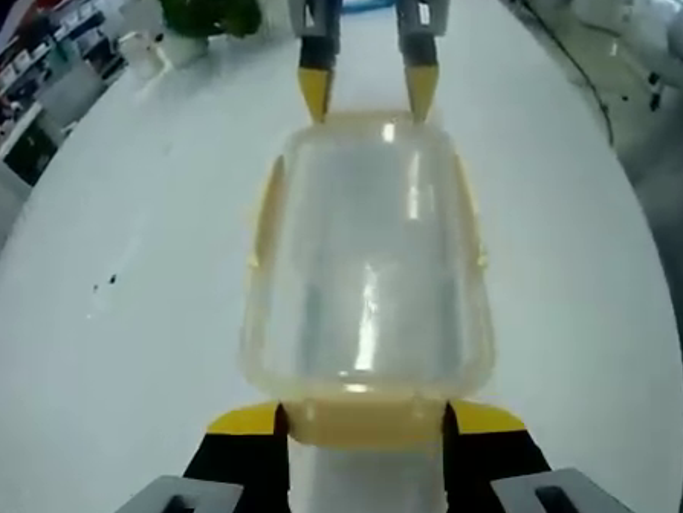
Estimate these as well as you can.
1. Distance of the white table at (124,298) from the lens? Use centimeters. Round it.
30 cm
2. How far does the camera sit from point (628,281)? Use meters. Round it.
0.20 m
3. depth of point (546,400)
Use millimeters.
182 mm
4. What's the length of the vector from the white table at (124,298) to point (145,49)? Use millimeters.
672 mm
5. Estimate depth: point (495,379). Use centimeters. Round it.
20 cm
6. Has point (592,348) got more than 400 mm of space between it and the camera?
no
